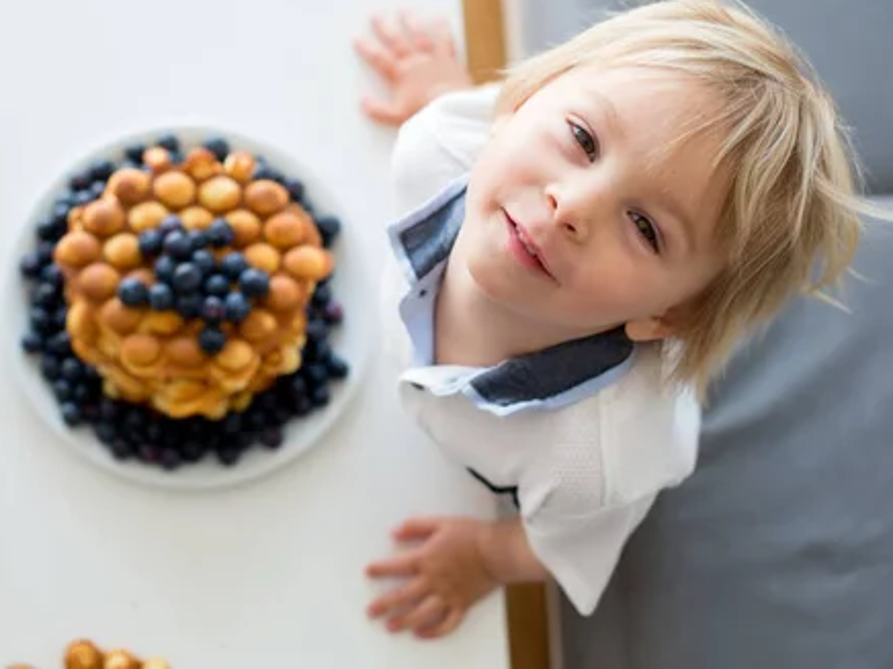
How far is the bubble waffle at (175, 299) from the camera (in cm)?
90.0
